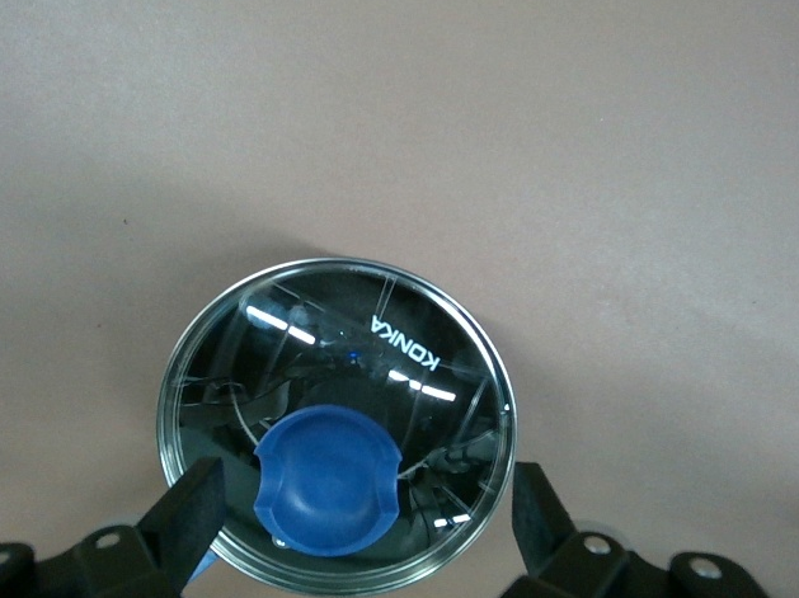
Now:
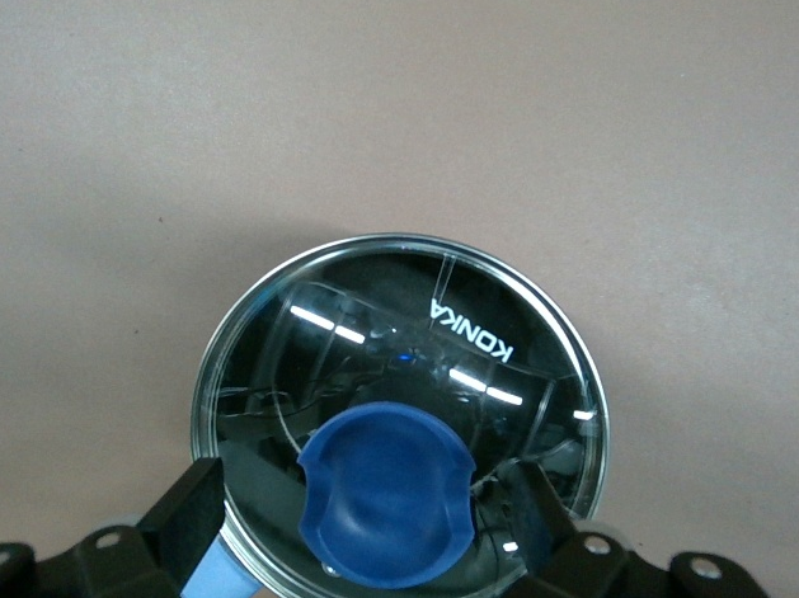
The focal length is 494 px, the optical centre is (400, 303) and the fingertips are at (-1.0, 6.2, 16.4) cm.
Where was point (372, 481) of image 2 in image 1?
[317, 469]
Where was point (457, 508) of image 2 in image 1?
[386, 491]
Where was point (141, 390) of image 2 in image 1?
[103, 379]
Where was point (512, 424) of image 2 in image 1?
[439, 421]
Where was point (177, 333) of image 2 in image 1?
[138, 327]
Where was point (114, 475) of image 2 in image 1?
[75, 458]
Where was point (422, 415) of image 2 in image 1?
[360, 417]
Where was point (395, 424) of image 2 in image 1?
[338, 424]
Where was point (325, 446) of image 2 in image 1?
[278, 440]
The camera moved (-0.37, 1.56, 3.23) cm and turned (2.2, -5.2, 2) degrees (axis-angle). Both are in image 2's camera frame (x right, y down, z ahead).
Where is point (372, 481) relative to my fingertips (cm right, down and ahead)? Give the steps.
Match in image 1: (317, 469)
Lens distortion: small
With the camera's turn undone = (317, 469) rotated by (-2.2, 5.2, -2) degrees = (368, 491)
Parallax in y = 491 − 481 = 10 px
Pixels from centre = 491 − 303 = 188 px
Depth = (focal length × move down − pixels from centre × move ahead) / parallax = (494 × 1.56 − 188 × 3.23) / 10 = (770.64 − 607.24) / 10 = 163.4 / 10 = 16.3 cm
Right of the camera = (x − centre x) × depth / focal length = (372 − 400) × 16.3 / 494 = -0.9 cm
Down from the camera = (y − centre y) × depth / focal length = (481 − 303) × 16.3 / 494 = 5.9 cm
Offset = (right, down, depth) − fingertips = (-0.9, 5.9, 16.3) − (-1.0, 6.2, 16.4) = (0.1, -0.3, -0.1) cm
Between the fingers? yes
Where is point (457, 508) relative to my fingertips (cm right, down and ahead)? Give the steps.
Match in image 1: (386, 491)
Lens distortion: small
With the camera's turn undone = (386, 491) rotated by (-2.2, 5.2, -2) degrees = (438, 513)
Parallax in x = 438 − 457 = -19 px
Pixels from centre = 438 − 400 = 38 px
Depth = (focal length × move right − pixels from centre × move ahead) / parallax = (494 × (-0.37) − 38 × 3.23) / (-19) = (-182.78 − 122.74) / (-19) = -305.52 / (-19) = 16.1 cm
Right of the camera = (x − centre x) × depth / focal length = (457 − 400) × 16.1 / 494 = 1.9 cm
Down from the camera = (y − centre y) × depth / focal length = (508 − 303) × 16.1 / 494 = 6.7 cm
Offset = (right, down, depth) − fingertips = (1.9, 6.7, 16.1) − (-1.0, 6.2, 16.4) = (2.9, 0.5, -0.3) cm
Between the fingers? maybe
